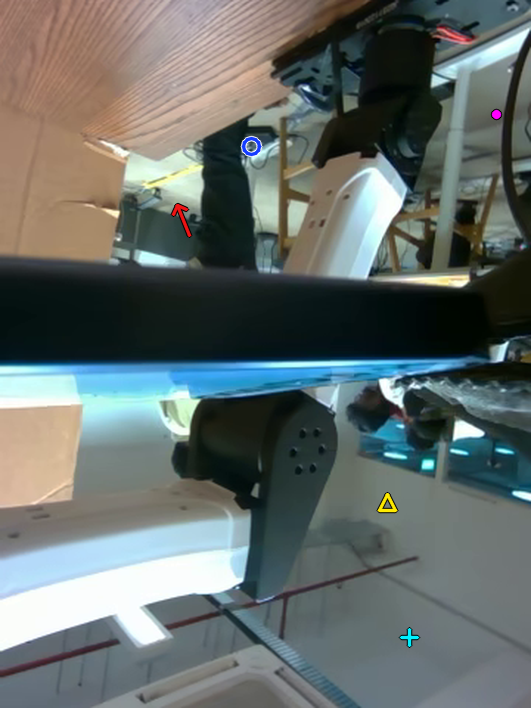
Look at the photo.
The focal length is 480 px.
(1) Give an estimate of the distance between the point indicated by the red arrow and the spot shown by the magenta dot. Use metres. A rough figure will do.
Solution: 2.2
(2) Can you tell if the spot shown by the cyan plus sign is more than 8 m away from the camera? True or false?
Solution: False
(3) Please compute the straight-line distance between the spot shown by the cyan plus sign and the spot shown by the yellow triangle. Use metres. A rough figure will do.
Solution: 0.9
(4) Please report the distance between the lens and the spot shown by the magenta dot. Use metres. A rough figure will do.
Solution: 1.8
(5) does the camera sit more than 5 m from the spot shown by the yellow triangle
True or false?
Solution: False
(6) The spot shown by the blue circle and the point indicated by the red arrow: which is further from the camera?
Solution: point indicated by the red arrow
